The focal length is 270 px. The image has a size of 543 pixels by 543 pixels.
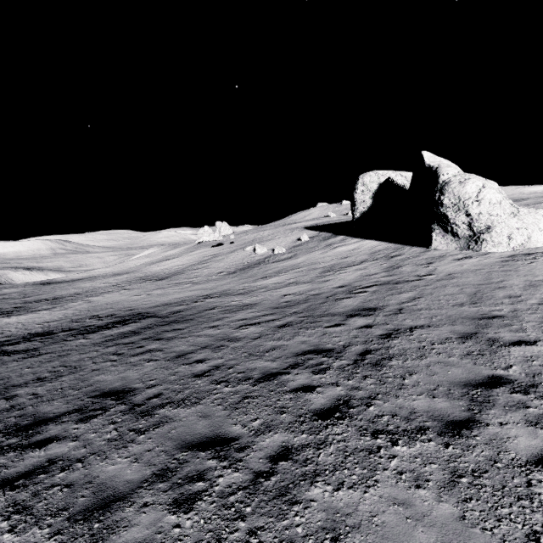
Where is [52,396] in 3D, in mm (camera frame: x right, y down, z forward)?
(-6526, 3724, 8078)

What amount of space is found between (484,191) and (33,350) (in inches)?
1058

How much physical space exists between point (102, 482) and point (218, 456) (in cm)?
193

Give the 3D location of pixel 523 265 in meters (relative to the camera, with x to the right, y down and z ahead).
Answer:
(12.52, -0.32, 13.52)

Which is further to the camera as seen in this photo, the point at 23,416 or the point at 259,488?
the point at 23,416

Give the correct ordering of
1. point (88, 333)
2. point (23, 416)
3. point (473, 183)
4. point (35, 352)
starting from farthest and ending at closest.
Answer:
1. point (473, 183)
2. point (88, 333)
3. point (35, 352)
4. point (23, 416)

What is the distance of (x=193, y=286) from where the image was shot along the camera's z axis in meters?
28.2

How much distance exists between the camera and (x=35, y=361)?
12.0 m

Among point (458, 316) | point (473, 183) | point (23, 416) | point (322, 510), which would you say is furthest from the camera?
point (473, 183)

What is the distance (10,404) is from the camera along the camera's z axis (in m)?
7.96

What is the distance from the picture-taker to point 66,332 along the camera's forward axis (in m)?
17.2

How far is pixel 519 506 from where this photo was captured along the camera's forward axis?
3.29 meters

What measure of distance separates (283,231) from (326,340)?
161ft

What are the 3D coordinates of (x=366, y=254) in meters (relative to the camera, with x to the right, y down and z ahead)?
(8.17, -1.49, 23.25)

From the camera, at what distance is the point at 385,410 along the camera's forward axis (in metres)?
5.31

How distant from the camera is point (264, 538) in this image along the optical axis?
3.33m

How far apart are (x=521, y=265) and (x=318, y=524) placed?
624 inches

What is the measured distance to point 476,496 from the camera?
347 centimetres

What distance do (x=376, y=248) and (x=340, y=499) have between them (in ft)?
75.5

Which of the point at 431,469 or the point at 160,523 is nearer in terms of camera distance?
the point at 160,523

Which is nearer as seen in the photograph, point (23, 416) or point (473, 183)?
point (23, 416)

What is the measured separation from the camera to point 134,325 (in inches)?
629

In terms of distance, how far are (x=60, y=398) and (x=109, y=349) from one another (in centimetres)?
425
